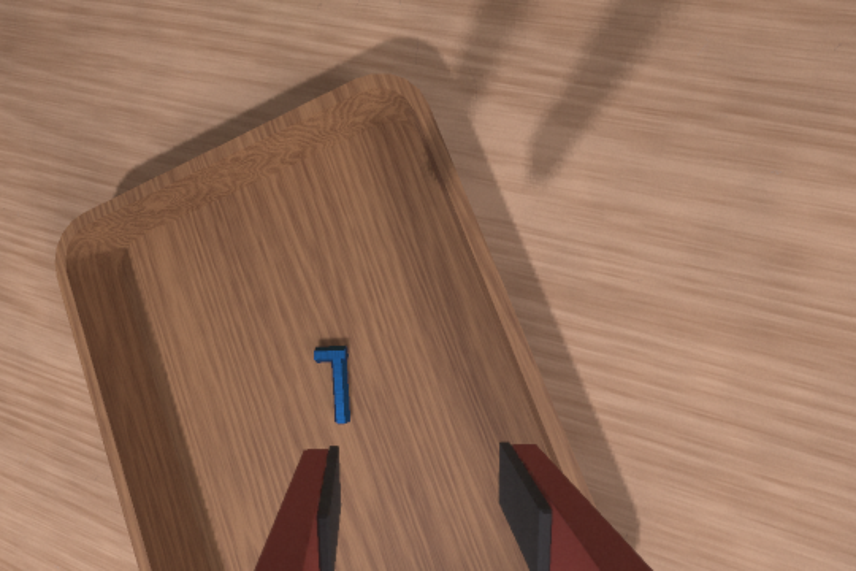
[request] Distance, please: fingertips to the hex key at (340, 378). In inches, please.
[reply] 4.8 inches
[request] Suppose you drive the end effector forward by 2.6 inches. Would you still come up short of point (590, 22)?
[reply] Yes
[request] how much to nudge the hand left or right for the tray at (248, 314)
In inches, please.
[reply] 3.2 inches left
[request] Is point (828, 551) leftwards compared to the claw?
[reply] No
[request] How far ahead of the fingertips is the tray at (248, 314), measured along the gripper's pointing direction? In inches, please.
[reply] 5.6 inches
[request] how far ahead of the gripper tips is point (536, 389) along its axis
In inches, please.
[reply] 2.8 inches
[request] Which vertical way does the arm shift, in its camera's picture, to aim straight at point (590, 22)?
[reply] Up
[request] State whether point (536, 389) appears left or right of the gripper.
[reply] Right
